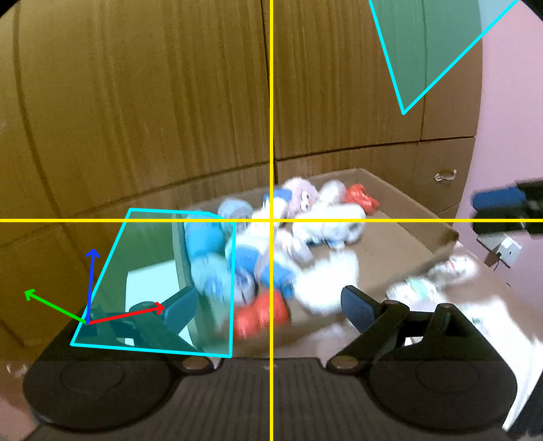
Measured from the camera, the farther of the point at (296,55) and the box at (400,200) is the box at (400,200).
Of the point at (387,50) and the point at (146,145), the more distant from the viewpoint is the point at (387,50).
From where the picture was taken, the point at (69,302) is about 30.4 centimetres away.
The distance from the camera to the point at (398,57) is 31.3 centimetres.
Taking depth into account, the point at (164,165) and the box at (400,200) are 31.8 centimetres apart.
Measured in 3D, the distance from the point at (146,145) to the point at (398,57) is 40.3 centimetres.
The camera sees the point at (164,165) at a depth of 27.9 centimetres.
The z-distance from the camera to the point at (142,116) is 23.4 centimetres.
